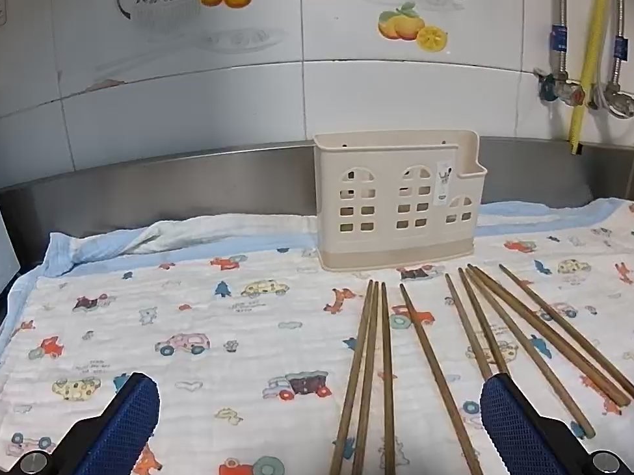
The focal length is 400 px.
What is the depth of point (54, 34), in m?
0.38
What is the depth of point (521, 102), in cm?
53.1
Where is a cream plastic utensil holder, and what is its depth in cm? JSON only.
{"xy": [396, 197], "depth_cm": 41.1}
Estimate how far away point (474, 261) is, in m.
0.46
